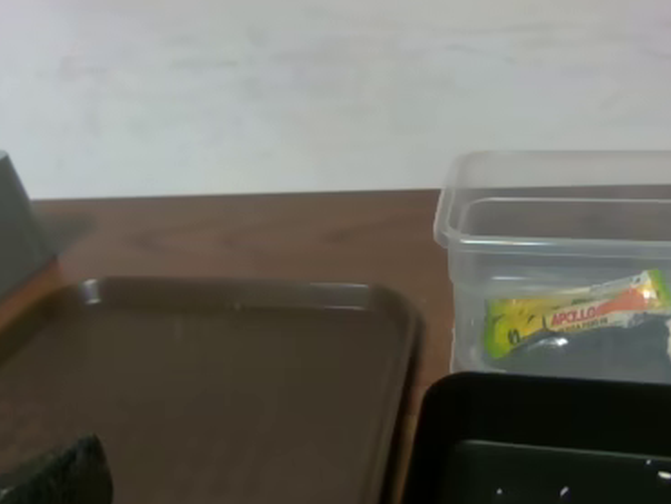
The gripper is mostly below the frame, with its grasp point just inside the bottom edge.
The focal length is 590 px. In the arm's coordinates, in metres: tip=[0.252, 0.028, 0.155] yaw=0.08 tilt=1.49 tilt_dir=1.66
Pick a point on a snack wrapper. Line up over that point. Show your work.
Snack wrapper: pixel (617, 303)
Where the gripper would land: below the picture
Error right in the picture: about 0.119 m
Error up in the picture: about 0.231 m
Picture right, in the arm's axes = (cos(yaw), sin(yaw)) = (cos(0.08), sin(0.08)) = (0.997, 0.080)
Picture up, in the arm's axes = (-sin(yaw), cos(yaw)) = (-0.080, 0.997)
Move = error right * picture right + error up * picture up = 0.119 * (0.997, 0.080) + 0.231 * (-0.080, 0.997) = (0.100, 0.240) m
New position = tip + move = (0.252, 0.028) + (0.100, 0.240) = (0.352, 0.268) m
Length of the move = sqrt(0.100^2 + 0.240^2) = 0.260 m
Lined up to begin with (within 0.02 m)? 0.260 >= 0.02, so no
